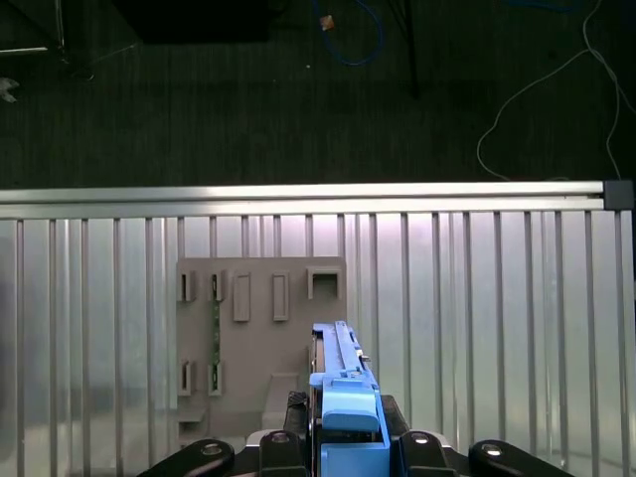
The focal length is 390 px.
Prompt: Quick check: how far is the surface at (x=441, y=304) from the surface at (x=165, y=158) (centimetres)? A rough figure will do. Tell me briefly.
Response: From the surface at (x=441, y=304) to the surface at (x=165, y=158) it is 107 centimetres.

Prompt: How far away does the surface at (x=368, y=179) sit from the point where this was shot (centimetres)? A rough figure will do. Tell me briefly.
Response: The range from the camera to the surface at (x=368, y=179) is 130 centimetres.

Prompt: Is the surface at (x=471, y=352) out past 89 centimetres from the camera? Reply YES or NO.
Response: NO

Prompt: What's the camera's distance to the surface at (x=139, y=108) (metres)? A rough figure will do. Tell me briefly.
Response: Relative to the camera, the surface at (x=139, y=108) sits at a depth of 1.27 metres.

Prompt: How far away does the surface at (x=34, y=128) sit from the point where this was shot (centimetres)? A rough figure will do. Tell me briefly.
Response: The surface at (x=34, y=128) appears at a camera distance of 126 centimetres.

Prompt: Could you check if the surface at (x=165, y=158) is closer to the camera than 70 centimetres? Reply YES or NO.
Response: NO

